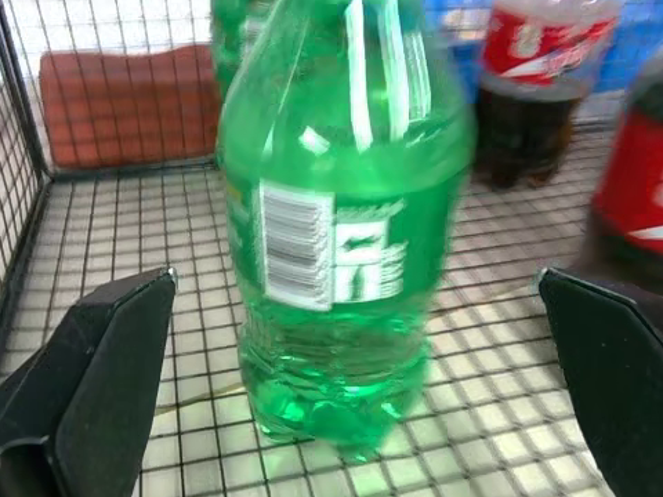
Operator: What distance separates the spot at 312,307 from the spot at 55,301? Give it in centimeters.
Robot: 16.9
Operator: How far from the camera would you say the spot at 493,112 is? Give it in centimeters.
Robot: 29.8
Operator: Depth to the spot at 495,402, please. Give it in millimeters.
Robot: 210
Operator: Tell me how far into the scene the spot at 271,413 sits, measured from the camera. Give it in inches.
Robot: 6.7
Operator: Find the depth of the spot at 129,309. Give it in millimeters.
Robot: 78
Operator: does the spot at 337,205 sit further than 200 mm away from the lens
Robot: Nope
